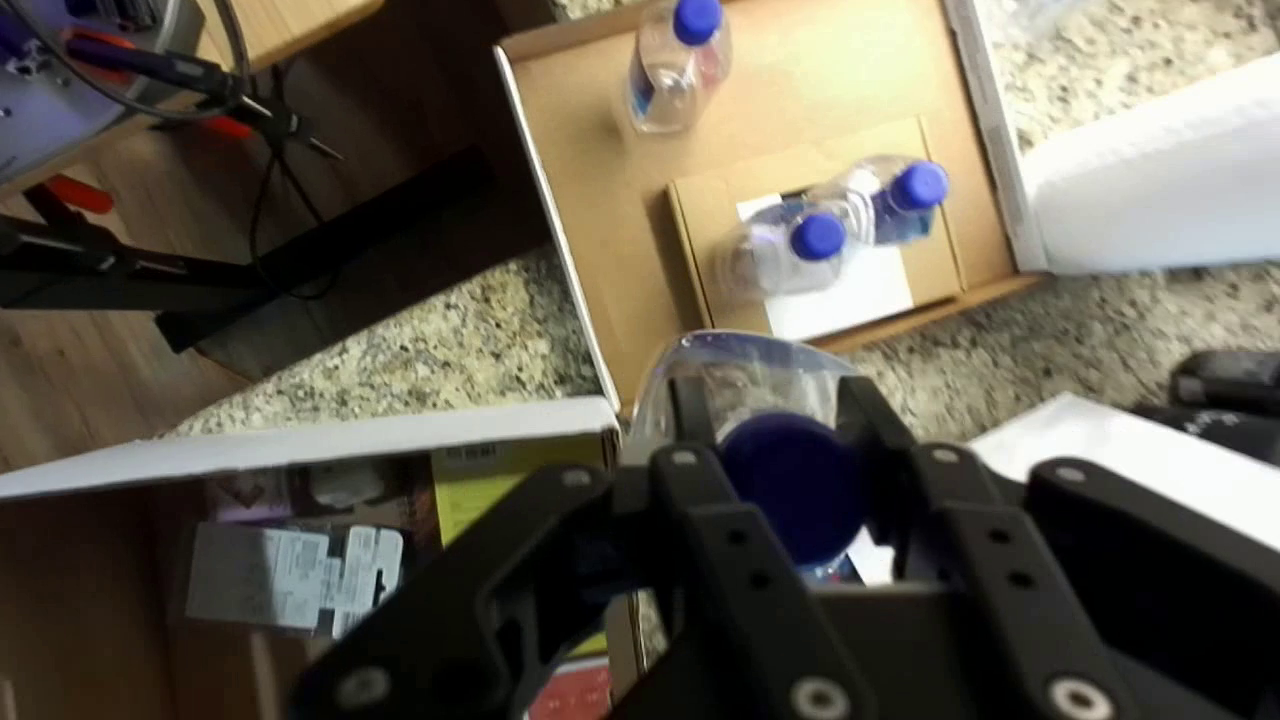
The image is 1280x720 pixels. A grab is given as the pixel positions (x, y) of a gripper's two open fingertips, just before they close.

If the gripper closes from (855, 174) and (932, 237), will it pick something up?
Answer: Yes

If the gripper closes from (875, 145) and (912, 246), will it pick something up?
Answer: Yes

